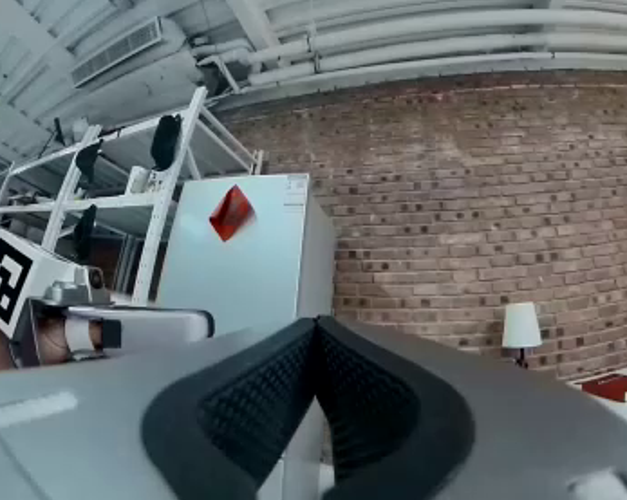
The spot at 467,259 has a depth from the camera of 123 centimetres.
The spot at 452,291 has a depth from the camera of 122 centimetres.
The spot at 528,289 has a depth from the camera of 110 centimetres.
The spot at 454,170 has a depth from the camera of 134 centimetres.
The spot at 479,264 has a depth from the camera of 121 centimetres.
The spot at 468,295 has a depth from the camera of 120 centimetres.
